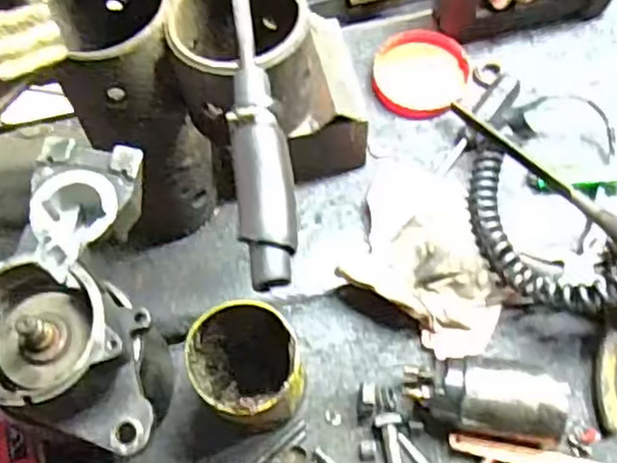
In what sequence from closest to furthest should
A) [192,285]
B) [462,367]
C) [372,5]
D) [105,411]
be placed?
[105,411]
[462,367]
[192,285]
[372,5]

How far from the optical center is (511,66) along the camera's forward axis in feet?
2.158

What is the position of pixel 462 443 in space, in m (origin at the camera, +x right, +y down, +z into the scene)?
(0.113, 0.156, 0.514)

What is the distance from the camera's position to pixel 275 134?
1.207ft

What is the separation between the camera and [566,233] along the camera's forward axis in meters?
0.582

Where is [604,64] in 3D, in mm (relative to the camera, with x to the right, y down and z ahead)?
(277, -156, 660)

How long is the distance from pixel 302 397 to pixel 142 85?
0.266 meters

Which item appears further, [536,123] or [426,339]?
[536,123]

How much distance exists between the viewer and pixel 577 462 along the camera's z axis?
19.83 inches

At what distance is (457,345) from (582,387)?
10.1cm

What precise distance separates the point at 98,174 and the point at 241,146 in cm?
11.5

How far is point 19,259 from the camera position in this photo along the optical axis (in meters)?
0.405

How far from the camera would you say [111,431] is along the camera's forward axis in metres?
0.413

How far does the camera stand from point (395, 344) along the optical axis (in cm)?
55.3

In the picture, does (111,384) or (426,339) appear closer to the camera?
(111,384)

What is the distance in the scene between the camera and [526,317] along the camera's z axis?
1.841 ft

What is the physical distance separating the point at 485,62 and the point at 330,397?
13.57 inches

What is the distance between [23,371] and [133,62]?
7.79 inches

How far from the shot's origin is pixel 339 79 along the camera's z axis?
56.9 centimetres

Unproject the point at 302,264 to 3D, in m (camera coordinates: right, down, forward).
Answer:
(-0.005, 0.028, 0.590)

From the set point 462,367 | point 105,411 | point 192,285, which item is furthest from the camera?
point 192,285

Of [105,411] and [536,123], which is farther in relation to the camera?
[536,123]

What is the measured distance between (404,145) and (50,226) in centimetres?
32.9
